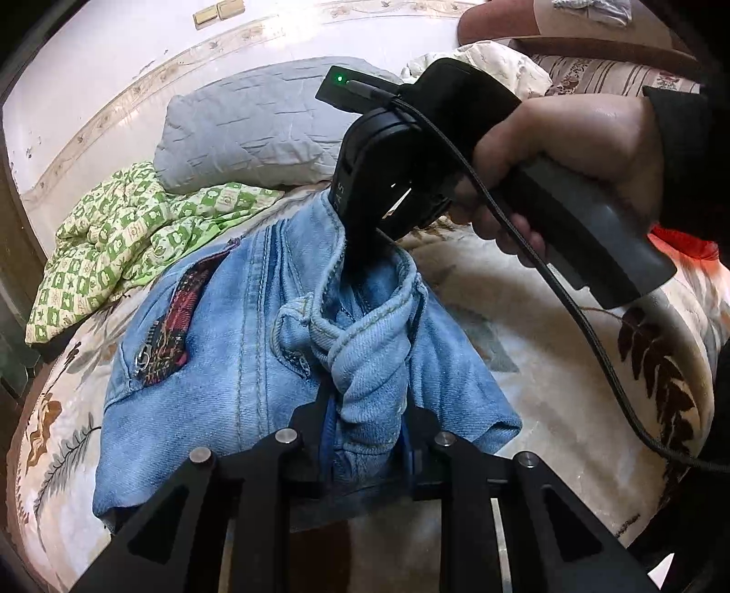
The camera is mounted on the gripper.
How far away does point 289,78 sit from the point where this was shot? [millimetres] 441
Let me know the depth of point 447,292. [millimetres] 192
How far away from the viewer does point 326,461 sit? [millimetres] 77
Figure out whether point 433,91 or point 272,86 is nearer the camera. point 433,91
What's the depth of point 486,134 in this frame? [millimetres] 88
What's the distance to point 145,465 from the camera position? [millimetres] 80
